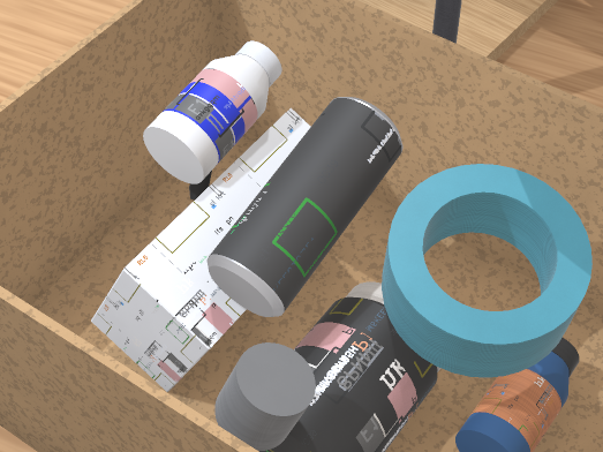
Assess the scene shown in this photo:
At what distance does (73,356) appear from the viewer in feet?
1.86

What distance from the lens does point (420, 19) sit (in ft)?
3.13

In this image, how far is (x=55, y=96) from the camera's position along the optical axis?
2.290 feet

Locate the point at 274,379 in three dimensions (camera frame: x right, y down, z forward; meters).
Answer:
(-0.014, 0.080, 0.593)

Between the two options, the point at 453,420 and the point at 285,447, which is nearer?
the point at 285,447

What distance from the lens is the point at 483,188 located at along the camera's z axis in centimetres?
66.2

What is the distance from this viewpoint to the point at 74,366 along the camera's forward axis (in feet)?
1.88

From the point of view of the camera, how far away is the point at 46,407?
643 mm

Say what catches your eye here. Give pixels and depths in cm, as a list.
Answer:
- cylinder (265, 396): 58.5 cm
- bottle (517, 414): 67.4 cm
- jar (353, 394): 64.3 cm

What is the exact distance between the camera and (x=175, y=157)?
27.36 inches

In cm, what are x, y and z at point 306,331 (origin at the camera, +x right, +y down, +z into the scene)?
(0.3, 7.0, 76.5)

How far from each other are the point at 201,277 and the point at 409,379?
0.445 ft

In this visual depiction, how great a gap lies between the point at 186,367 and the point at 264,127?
243mm

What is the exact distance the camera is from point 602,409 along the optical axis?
724 millimetres

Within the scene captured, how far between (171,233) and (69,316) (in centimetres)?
13.8

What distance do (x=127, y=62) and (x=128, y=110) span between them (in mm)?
38
